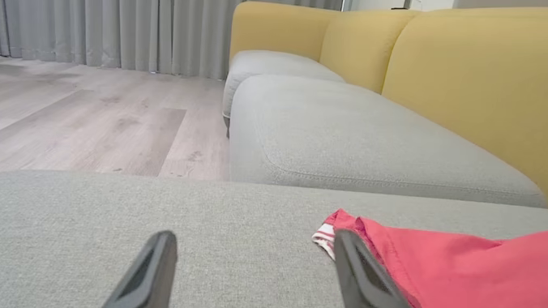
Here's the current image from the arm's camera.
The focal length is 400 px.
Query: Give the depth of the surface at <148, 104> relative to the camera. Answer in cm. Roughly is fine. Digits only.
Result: 243
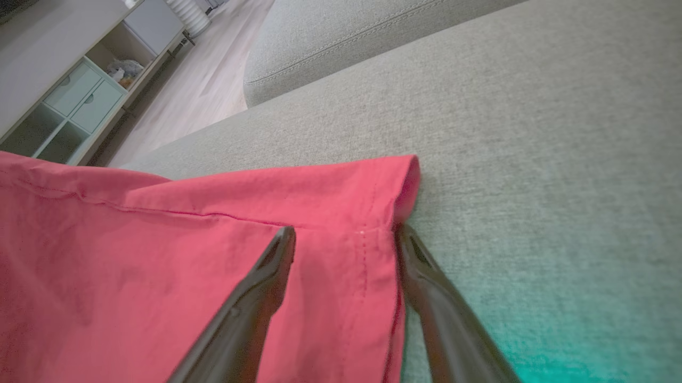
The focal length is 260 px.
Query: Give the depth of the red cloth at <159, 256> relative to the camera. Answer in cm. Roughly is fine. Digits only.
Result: 15
